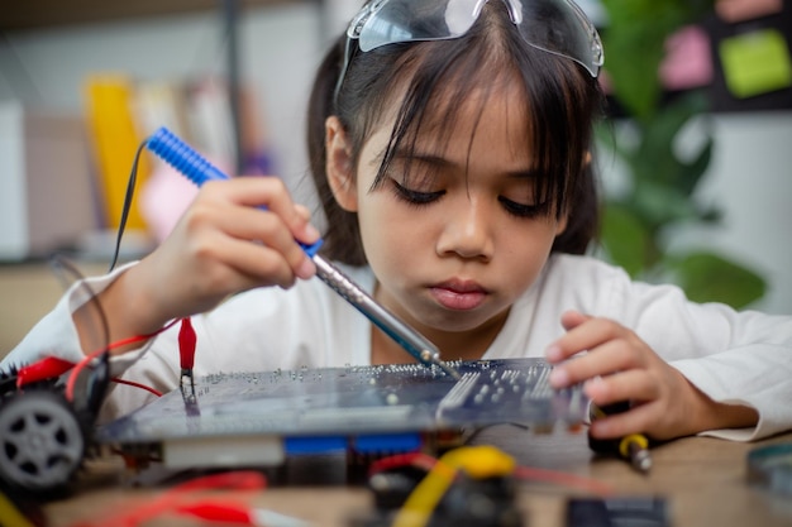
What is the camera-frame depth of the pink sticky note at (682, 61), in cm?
192.4
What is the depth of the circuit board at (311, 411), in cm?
50.6
